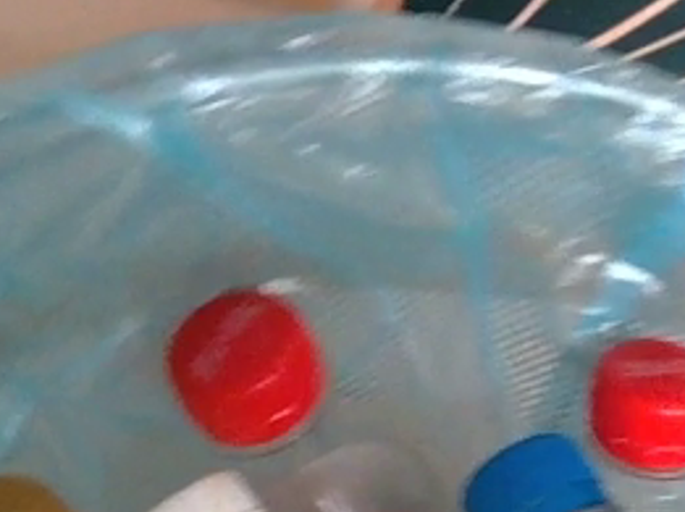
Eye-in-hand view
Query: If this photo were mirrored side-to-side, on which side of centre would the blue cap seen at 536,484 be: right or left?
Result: left
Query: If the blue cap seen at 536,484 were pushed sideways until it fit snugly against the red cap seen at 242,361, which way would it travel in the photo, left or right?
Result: left
